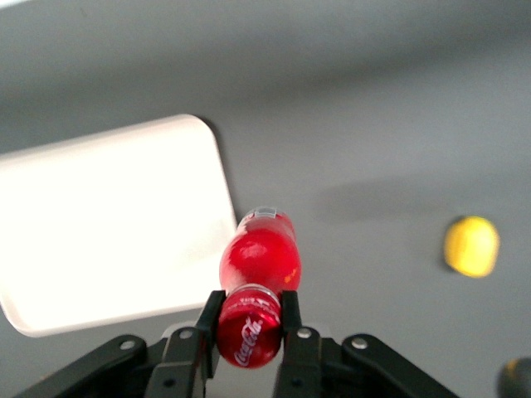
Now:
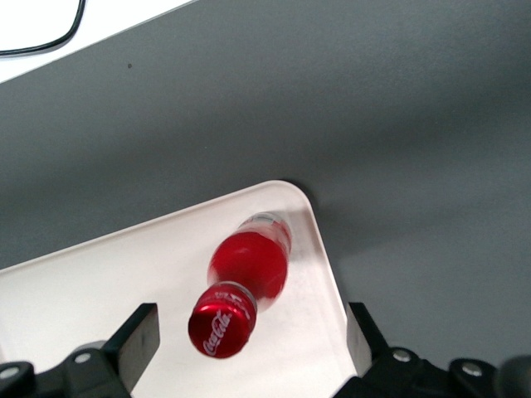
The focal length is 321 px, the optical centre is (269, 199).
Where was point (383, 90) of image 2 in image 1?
[278, 65]
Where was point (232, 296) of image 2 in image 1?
moved
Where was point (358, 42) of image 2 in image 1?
[263, 26]
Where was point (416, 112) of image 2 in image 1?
[300, 84]
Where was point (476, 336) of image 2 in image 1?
[327, 246]
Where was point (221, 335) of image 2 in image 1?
moved
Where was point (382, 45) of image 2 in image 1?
[279, 30]
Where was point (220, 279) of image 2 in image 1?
moved
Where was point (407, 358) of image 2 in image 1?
on the gripper
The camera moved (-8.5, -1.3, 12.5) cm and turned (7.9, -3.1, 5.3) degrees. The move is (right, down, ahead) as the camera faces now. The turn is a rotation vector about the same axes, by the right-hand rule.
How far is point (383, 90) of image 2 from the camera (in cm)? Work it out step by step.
Same point in image 1: (278, 65)
Lens distortion: small
Without the rotation = (278, 65) rotated by (-7.9, 3.1, -5.3) degrees = (285, 113)
Disparity in x = 285 - 383 = -98 px
Pixels from centre = 285 - 269 = 16 px
Depth = (focal length * move right - pixels from centre * move ahead) / disparity = (321 * (-8.5) - 16 * 12.5) / (-98) = (-2728.5 - 200) / (-98) = -2928.5 / (-98) = 29.9 cm
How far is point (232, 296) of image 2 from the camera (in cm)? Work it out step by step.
Same point in image 1: it moved, so can't triangulate
Estimated depth ≈ 14.5 cm
